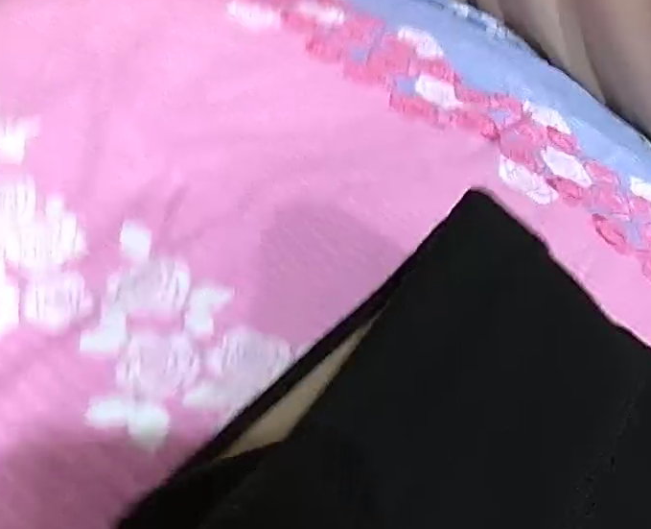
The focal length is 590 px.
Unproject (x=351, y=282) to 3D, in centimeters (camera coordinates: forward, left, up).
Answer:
(19.7, -0.9, -0.6)

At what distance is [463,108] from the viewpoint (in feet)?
1.108

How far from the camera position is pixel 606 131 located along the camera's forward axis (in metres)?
0.406

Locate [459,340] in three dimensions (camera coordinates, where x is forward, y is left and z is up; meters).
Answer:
(0.159, -0.037, -0.020)

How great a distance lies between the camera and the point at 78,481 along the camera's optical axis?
0.122 m

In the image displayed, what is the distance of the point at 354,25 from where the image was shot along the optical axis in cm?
38.8

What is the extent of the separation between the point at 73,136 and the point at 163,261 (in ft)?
0.259

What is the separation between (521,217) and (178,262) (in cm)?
16.1

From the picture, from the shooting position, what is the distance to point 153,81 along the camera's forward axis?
26.1cm

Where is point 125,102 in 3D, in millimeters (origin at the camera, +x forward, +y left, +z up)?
(242, 86, 74)

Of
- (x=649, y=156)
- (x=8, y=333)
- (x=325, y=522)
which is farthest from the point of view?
(x=649, y=156)

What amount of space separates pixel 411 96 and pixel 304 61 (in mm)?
63

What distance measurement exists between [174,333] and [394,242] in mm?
94

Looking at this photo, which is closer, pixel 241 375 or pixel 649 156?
pixel 241 375

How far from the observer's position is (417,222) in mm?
235

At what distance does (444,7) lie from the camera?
488 mm

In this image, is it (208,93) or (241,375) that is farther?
(208,93)

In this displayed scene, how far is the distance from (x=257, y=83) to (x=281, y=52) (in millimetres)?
49

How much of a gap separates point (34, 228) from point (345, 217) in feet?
0.364

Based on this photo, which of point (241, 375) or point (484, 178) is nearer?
point (241, 375)

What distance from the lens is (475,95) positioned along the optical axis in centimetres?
36.1

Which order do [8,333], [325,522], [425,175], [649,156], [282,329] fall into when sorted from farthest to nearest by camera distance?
[649,156] > [425,175] > [282,329] > [8,333] > [325,522]

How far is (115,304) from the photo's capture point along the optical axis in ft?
0.532
